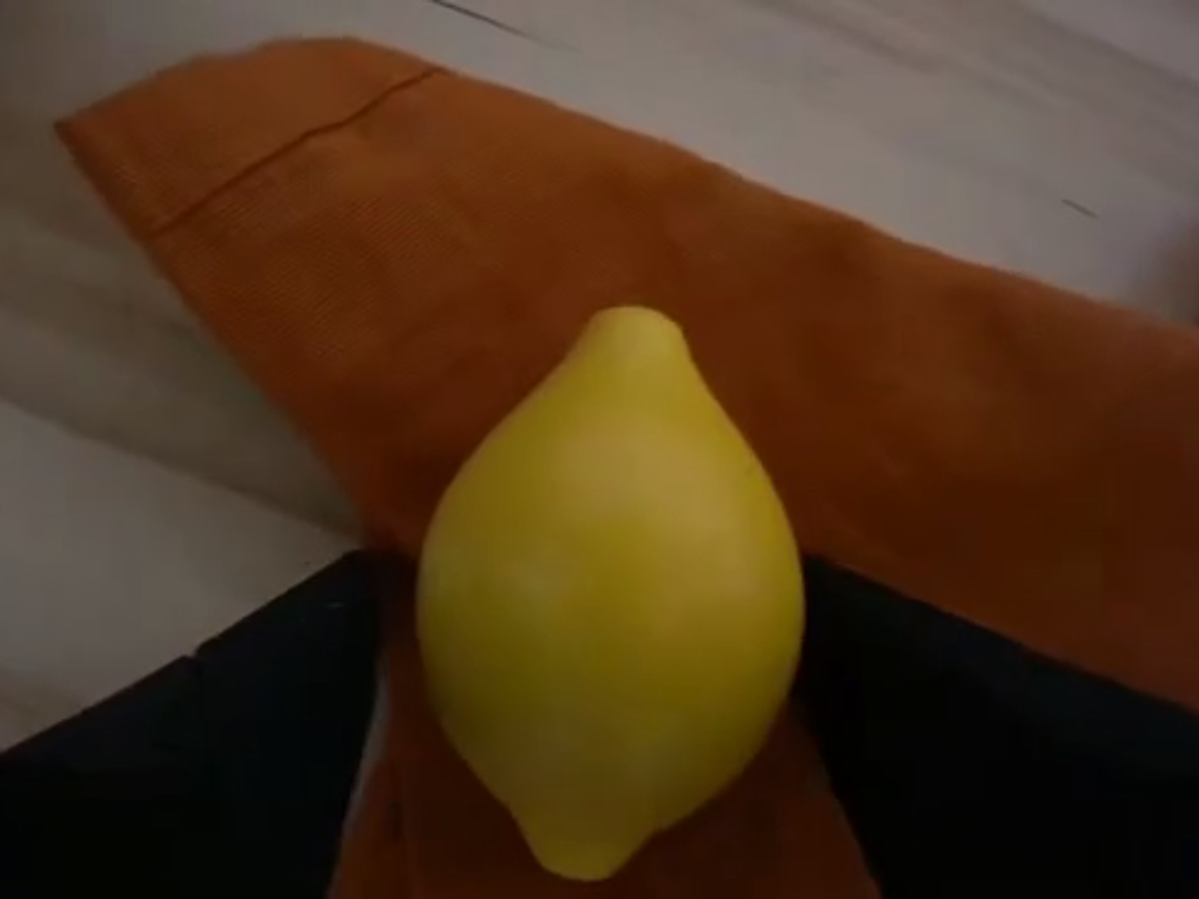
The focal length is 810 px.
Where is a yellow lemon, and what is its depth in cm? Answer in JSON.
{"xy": [608, 588], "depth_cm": 7.7}
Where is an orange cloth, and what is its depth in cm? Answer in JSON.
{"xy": [1002, 425], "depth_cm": 9.9}
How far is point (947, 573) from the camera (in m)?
0.101
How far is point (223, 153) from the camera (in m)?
0.091
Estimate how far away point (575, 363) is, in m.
0.091
